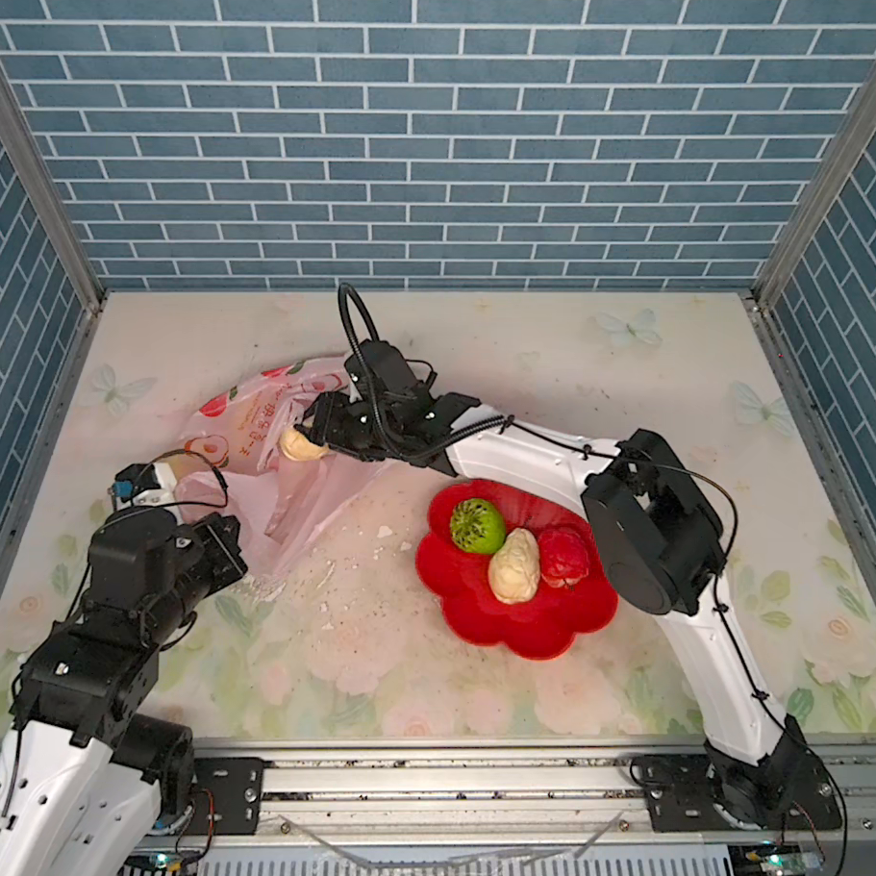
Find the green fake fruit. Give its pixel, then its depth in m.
(478, 527), 0.878 m
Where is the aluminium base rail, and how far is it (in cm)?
(450, 838), 73.3 cm
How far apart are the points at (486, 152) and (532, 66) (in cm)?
14.3
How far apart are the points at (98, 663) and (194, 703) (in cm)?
33.6
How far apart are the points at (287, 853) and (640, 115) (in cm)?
101.2
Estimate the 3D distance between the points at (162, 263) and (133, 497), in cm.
65.4
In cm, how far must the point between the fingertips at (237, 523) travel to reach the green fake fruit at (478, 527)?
29.4
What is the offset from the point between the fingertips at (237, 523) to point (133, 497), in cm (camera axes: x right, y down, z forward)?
-7.2, -5.1, -11.4
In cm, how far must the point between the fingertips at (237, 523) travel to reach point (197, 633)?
19.3
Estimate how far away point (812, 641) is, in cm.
86.6
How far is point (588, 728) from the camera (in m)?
0.801
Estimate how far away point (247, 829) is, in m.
0.730
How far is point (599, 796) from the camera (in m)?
0.768
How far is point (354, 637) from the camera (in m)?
0.863
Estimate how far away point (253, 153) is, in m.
1.057
